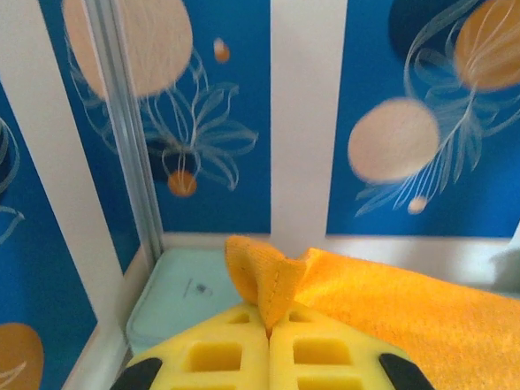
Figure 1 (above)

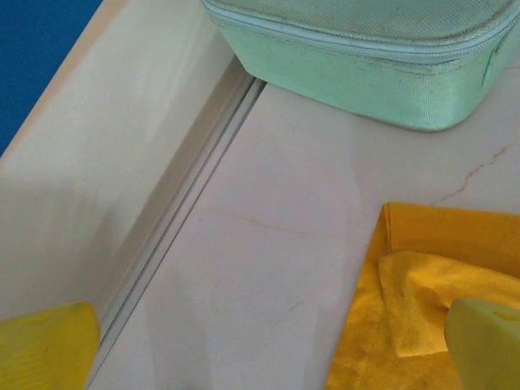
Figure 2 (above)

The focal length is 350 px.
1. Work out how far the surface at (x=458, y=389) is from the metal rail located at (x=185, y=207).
I get 246 millimeters.
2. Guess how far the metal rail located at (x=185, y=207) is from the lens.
Roughly 326 millimeters.
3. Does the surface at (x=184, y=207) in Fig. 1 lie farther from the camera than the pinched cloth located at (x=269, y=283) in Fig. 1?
Yes
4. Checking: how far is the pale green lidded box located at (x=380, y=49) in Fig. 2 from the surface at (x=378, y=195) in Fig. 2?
Approximately 106 millimeters.
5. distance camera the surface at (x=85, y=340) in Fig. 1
Roughly 559 millimeters.
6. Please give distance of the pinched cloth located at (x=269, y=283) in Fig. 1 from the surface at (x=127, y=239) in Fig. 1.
About 681 millimeters, straight-line.
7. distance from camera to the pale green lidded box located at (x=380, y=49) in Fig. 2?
It's about 195 millimeters away.
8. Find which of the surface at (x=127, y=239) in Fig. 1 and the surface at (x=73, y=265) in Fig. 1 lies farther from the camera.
the surface at (x=127, y=239) in Fig. 1
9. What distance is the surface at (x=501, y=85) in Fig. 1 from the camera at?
Roughly 594 millimeters.
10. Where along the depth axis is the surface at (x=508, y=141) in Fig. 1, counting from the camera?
About 645 millimeters.
